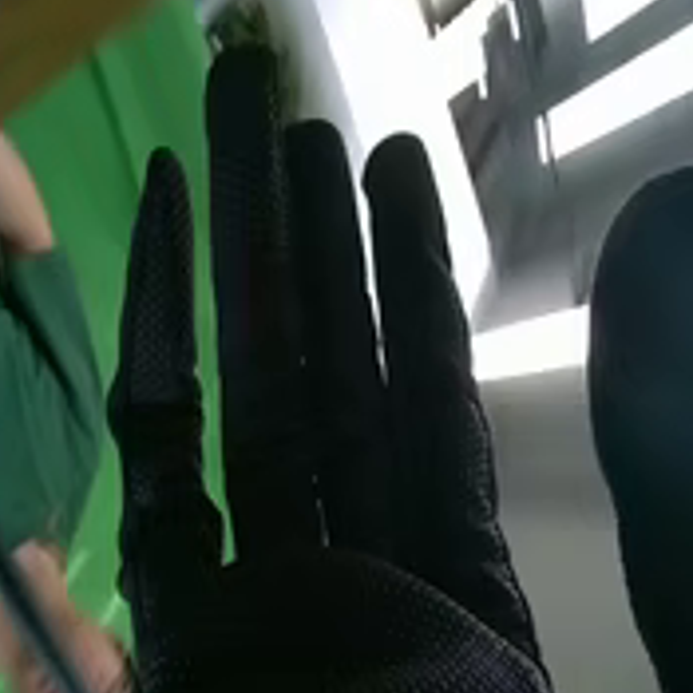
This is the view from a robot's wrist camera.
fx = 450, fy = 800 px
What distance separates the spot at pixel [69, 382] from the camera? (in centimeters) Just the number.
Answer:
71
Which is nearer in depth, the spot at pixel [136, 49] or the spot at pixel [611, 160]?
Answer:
spot at pixel [136, 49]
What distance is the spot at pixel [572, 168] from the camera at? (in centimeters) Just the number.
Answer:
318
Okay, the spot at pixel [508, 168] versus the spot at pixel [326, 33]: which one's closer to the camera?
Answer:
spot at pixel [326, 33]
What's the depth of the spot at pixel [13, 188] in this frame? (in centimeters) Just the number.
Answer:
69
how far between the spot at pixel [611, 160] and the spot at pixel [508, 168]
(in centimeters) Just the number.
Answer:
69
